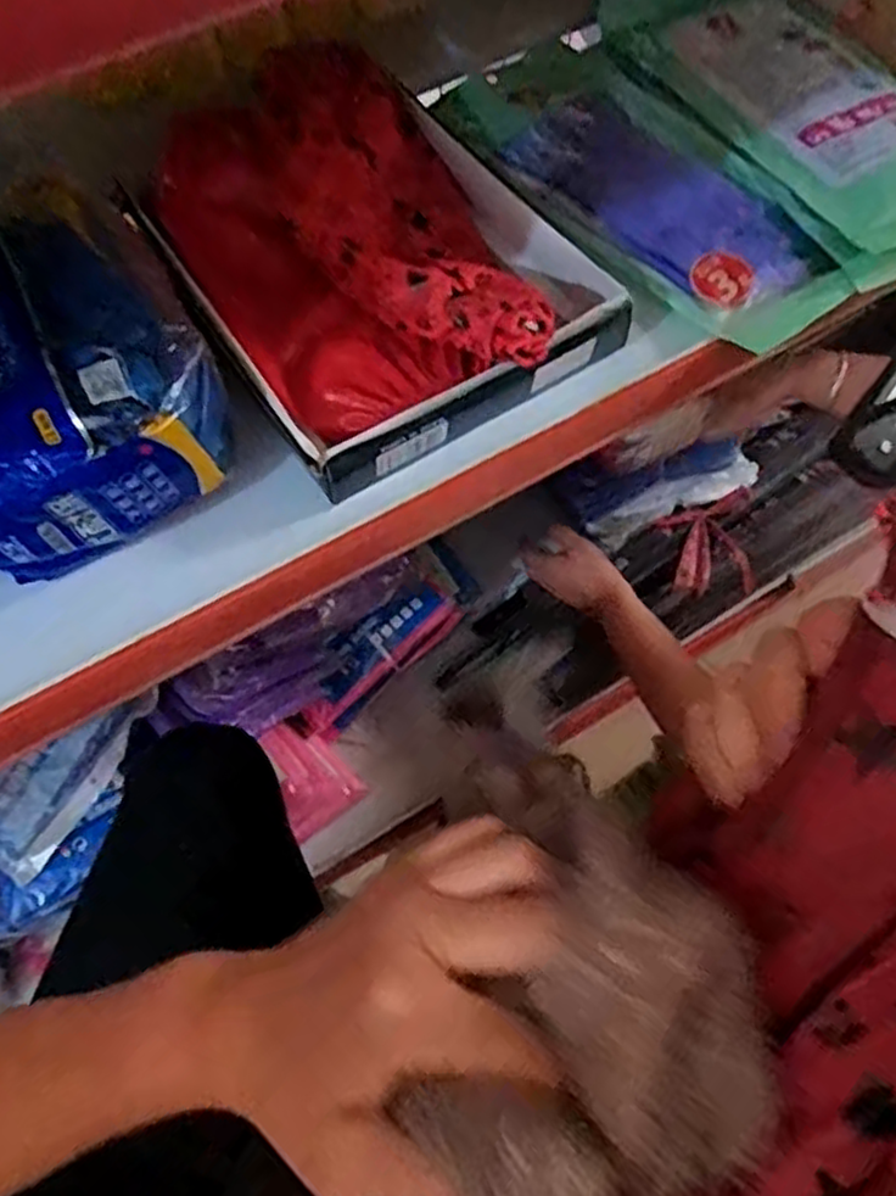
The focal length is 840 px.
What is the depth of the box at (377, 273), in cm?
60.6
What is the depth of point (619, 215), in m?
0.666
